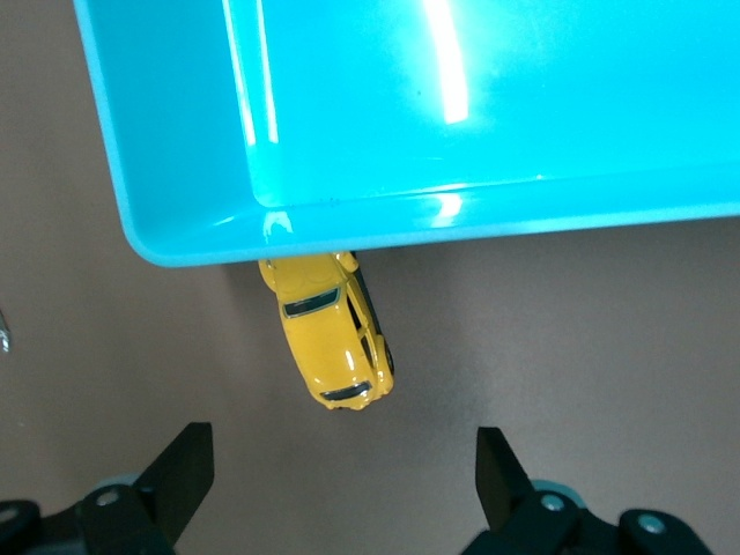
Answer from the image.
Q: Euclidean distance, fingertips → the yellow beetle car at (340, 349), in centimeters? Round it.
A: around 7 cm
